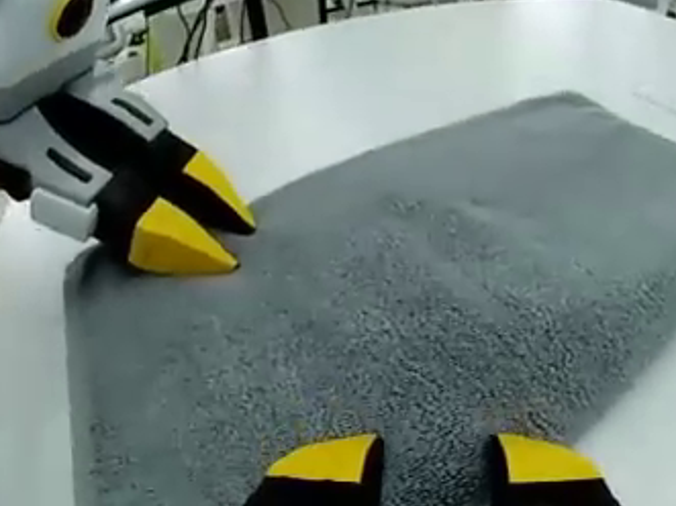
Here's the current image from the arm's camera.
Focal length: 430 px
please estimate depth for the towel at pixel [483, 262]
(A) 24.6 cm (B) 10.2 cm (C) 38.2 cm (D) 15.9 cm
(D)
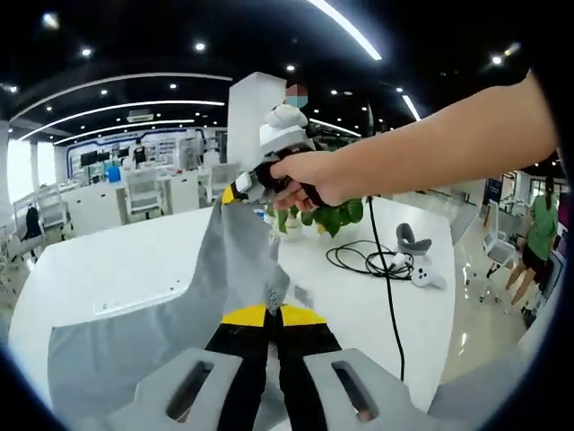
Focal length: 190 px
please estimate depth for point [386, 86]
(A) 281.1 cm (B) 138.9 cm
(A)
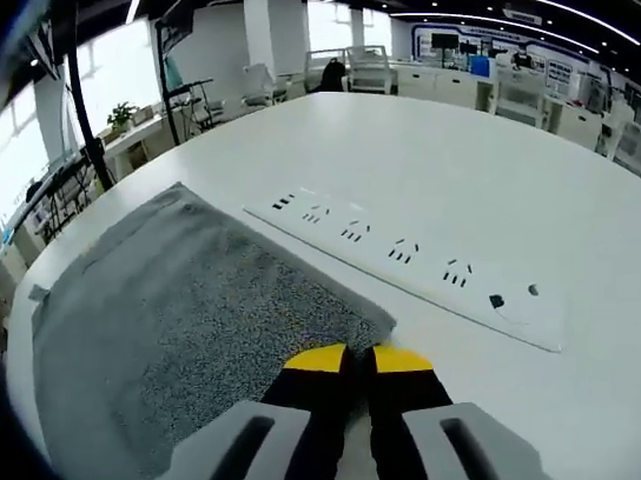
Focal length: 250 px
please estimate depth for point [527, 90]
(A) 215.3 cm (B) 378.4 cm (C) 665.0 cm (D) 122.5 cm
(D)
